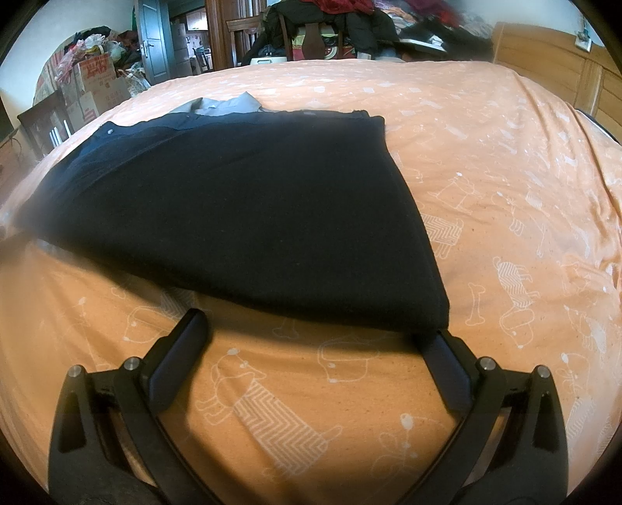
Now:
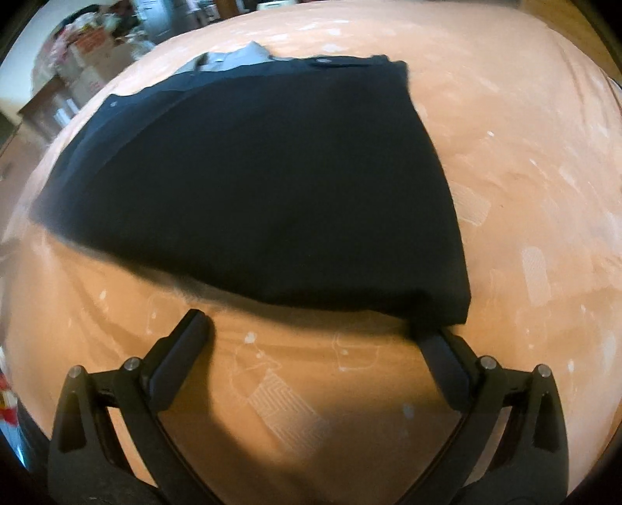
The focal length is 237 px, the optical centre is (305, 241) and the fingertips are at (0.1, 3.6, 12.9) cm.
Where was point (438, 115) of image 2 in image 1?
[411, 161]
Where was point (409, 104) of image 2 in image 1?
[386, 152]
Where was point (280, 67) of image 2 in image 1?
[269, 117]
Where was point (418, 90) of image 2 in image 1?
[394, 141]
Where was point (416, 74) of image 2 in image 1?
[391, 127]
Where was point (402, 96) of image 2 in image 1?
[380, 145]
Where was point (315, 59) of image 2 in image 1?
[301, 112]
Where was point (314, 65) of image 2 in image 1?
[300, 117]
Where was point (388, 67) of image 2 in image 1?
[367, 121]
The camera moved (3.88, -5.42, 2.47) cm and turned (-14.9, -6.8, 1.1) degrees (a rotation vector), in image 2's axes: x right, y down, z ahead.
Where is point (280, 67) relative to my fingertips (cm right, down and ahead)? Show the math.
In image 1: (269, 117)
Lens distortion: too large to triangulate
Depth by eye ≈ 19.6 cm
Right of the camera ≈ -2.6 cm
Down from the camera ≈ -18.1 cm
From the fingertips = (right, down, depth) - fingertips = (-2.6, -18.1, 19.6) - (0.1, 3.6, 12.9) = (-2.7, -21.7, 6.7) cm
Between the fingers? no
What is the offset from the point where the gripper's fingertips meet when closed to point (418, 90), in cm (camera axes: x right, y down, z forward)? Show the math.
In image 1: (394, 141)
Lens distortion: too large to triangulate
Depth by eye ≈ 15.6 cm
Right of the camera ≈ 9.8 cm
Down from the camera ≈ -13.1 cm
From the fingertips = (right, down, depth) - fingertips = (9.8, -13.1, 15.6) - (0.1, 3.6, 12.9) = (9.7, -16.7, 2.7) cm
Between the fingers? no
